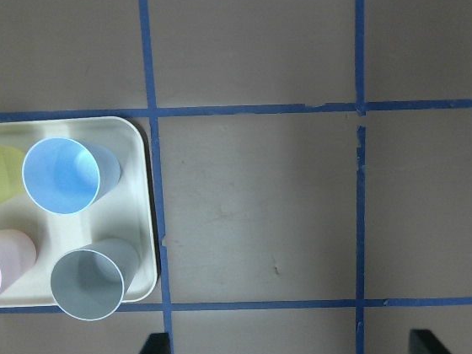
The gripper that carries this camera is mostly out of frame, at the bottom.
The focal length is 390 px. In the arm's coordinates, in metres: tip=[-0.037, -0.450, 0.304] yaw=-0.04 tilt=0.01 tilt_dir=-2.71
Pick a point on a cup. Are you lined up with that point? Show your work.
Cup: at (67, 173)
Spot straight below the gripper: (271, 217)
Gap right in the picture ≈ -0.231 m
Gap up in the picture ≈ 0.060 m
Picture right, in the arm's axes = (cos(yaw), sin(yaw)) = (cos(-0.04), sin(-0.04)) = (0.999, -0.040)
Picture up, in the arm's axes = (-sin(yaw), cos(yaw)) = (0.040, 0.999)
Move = gap right * picture right + gap up * picture up = -0.231 * (0.999, -0.040) + 0.060 * (0.040, 0.999) = (-0.228, 0.069) m
Target = tip + move = (-0.037, -0.450) + (-0.228, 0.069) = (-0.265, -0.381) m
Length of the move = sqrt((-0.228)^2 + 0.069^2) = 0.238 m
Lined up (within 0.02 m)? 0.238 >= 0.02, so no
